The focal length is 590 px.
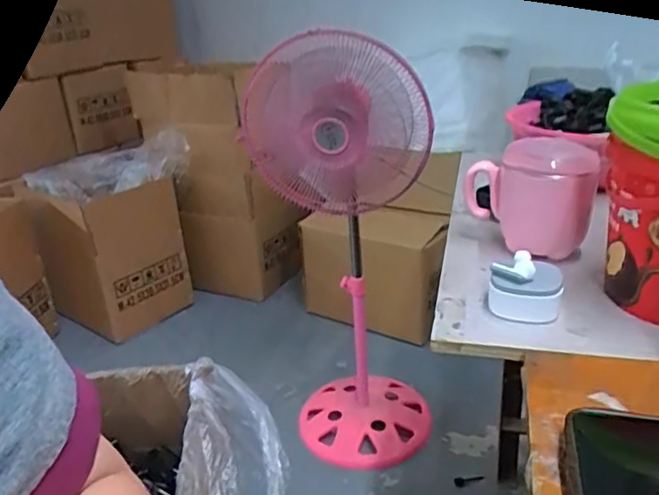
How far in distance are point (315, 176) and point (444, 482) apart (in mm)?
661

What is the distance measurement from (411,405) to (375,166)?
1.964ft

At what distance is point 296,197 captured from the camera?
1127mm

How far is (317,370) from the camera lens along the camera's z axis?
1.644m

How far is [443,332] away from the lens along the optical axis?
0.430 meters

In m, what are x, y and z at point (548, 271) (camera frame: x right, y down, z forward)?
(0.168, 0.018, 0.450)

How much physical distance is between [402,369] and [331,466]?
0.392m

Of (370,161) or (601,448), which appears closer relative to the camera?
(601,448)

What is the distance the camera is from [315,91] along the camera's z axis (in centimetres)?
105.1

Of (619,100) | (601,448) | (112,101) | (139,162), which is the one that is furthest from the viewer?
(112,101)

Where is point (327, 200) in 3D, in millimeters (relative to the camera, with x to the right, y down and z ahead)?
(-4, -91, 1116)

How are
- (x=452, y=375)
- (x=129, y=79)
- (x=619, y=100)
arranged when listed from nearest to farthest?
(x=619, y=100), (x=452, y=375), (x=129, y=79)

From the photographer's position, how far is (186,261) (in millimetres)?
1907

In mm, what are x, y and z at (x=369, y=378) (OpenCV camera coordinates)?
(97, 322, 1436)

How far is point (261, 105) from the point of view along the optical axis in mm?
1064

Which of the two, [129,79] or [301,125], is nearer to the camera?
[301,125]

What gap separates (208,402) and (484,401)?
32.66 inches

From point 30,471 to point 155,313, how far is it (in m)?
1.744

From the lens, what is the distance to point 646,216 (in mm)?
397

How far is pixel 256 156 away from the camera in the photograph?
3.525ft

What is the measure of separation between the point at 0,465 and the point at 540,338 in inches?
13.84

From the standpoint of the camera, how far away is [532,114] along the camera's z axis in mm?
685
